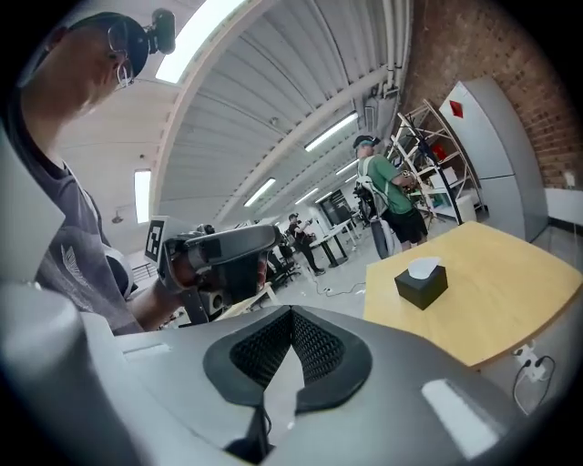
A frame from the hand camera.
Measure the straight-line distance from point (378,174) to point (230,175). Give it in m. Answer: 2.68 m
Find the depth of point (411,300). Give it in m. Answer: 0.30 m
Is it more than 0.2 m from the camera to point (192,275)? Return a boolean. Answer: false
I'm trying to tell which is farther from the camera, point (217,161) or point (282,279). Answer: point (282,279)
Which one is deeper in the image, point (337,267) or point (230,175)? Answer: point (337,267)
